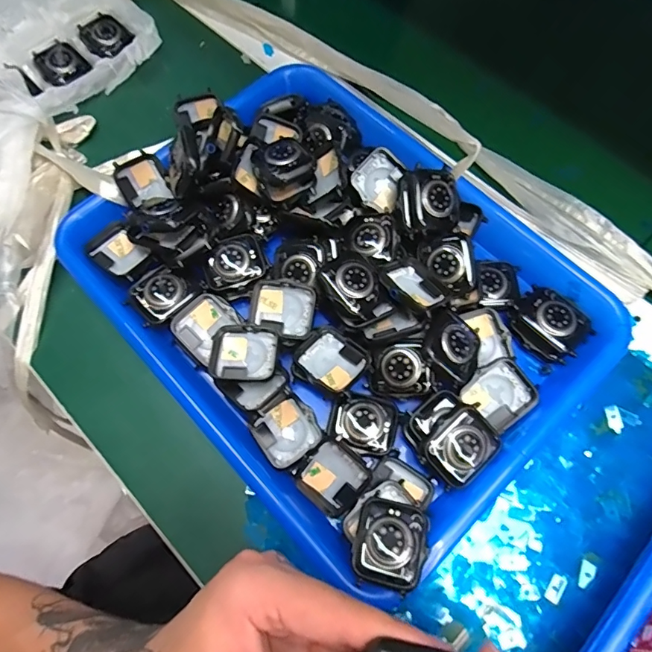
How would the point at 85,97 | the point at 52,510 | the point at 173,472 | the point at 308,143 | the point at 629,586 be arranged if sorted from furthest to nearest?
1. the point at 52,510
2. the point at 85,97
3. the point at 308,143
4. the point at 173,472
5. the point at 629,586

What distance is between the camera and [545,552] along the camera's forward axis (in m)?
0.271

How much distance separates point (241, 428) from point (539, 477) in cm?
18.9

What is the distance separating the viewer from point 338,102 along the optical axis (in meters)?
0.360

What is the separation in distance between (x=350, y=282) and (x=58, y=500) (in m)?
0.739

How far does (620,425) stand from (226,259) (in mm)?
281

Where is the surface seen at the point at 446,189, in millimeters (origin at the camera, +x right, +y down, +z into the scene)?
(82, -93, 312)

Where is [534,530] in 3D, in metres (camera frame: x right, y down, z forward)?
(0.126, 0.124, 0.275)

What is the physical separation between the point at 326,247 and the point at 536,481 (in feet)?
0.658

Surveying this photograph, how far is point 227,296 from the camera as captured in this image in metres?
0.318

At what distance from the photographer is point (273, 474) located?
0.280 m

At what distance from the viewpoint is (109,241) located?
1.088 feet

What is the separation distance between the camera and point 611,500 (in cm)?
28.0

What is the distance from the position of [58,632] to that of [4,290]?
0.221 m

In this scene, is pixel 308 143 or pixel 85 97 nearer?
pixel 308 143

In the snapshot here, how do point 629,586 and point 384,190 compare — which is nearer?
point 629,586

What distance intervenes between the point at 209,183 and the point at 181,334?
4.36 inches

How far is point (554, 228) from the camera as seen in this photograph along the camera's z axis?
334mm

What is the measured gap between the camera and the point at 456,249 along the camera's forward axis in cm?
30.7

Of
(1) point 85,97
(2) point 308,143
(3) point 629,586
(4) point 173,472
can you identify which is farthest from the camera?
(1) point 85,97

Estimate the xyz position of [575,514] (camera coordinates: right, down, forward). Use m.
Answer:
(0.152, 0.115, 0.277)

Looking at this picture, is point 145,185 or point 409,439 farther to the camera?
point 145,185

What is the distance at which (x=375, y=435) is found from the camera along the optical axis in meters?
0.284
